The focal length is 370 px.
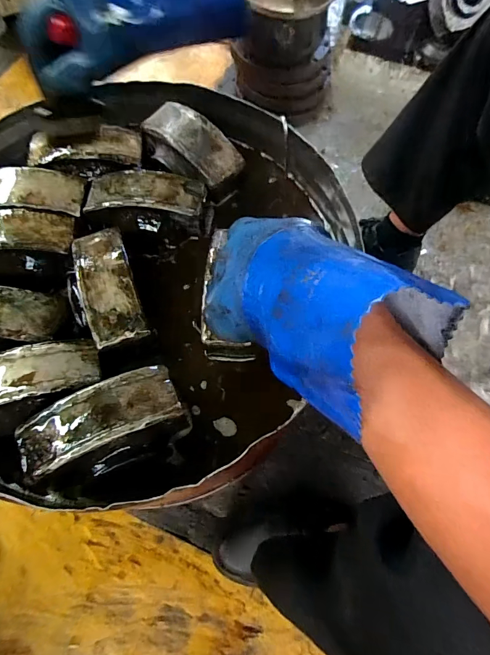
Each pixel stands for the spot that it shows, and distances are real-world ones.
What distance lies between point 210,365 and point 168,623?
1.620 ft

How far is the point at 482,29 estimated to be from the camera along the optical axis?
17.60 inches

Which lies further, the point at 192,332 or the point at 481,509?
the point at 192,332

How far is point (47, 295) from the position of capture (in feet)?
1.412

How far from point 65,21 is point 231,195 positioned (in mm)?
283

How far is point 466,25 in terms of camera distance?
1080 mm

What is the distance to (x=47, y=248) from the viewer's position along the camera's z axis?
46.0cm

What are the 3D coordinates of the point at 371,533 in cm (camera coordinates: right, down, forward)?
(14.2, 23.2, 42.9)

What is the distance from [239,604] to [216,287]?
616 millimetres

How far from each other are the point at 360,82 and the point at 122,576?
4.494ft

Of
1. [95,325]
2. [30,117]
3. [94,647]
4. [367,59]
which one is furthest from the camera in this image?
[367,59]

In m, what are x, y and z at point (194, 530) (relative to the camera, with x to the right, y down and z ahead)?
(-0.092, 0.359, 0.663)

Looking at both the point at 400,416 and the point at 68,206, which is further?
the point at 68,206

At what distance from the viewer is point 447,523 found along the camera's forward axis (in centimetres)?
17.3

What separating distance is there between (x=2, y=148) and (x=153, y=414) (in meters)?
0.477

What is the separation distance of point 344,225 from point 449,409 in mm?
373

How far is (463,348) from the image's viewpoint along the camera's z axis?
80.6cm

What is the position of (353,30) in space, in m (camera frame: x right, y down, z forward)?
(0.343, -0.942, 1.189)

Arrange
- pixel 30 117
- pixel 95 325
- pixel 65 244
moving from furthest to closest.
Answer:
pixel 30 117 > pixel 65 244 > pixel 95 325

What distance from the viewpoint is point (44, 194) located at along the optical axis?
475 mm

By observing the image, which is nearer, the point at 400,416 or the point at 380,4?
the point at 400,416

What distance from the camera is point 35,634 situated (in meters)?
0.629

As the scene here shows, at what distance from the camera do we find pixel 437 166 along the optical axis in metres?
0.588
